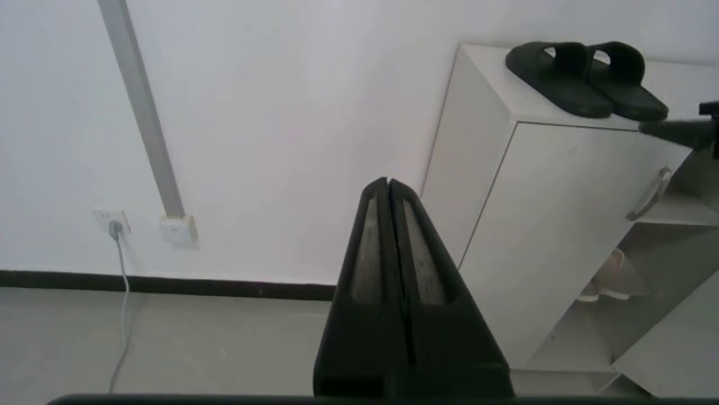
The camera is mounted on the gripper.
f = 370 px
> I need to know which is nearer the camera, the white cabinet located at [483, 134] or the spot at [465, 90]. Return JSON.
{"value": "white cabinet located at [483, 134]"}
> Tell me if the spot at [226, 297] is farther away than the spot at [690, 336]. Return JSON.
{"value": true}
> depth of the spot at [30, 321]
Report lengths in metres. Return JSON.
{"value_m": 0.816}
